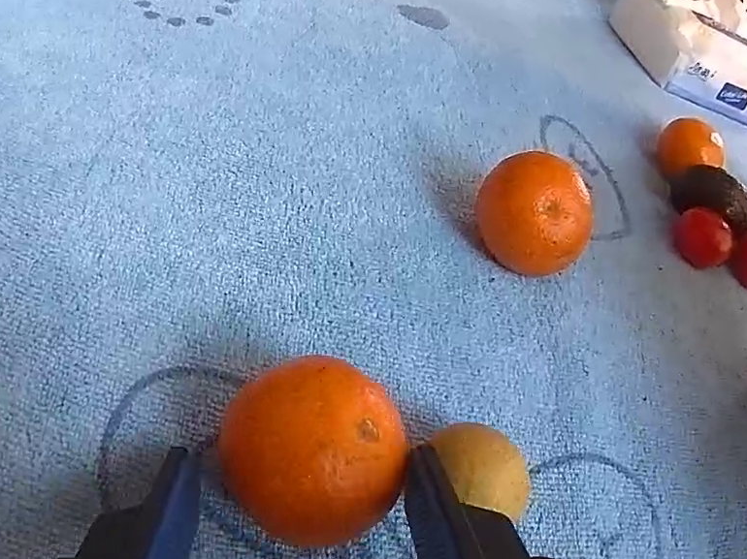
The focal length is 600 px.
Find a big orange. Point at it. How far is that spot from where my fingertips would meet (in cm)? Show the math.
Where the fingertips would meet: pixel (300, 464), depth ≈ 13.1 cm
Big orange: pixel (309, 446), depth ≈ 10.2 cm
Forward = object depth - fingertip depth = 10.2 - 13.1 = -2.9 cm
Right of the fingertips ≈ 0.2 cm
Down from the fingertips ≈ -1.1 cm
Total distance = √(forward² + right² + down²) = √((-2.9)² + 0.2² + (-1.1)²) = 3.1 cm
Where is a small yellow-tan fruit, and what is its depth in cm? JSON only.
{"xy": [482, 463], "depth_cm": 12.0}
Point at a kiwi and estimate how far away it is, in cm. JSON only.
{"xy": [698, 187], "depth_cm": 21.6}
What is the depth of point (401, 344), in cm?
15.9
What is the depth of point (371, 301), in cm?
16.6
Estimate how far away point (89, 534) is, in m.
0.09
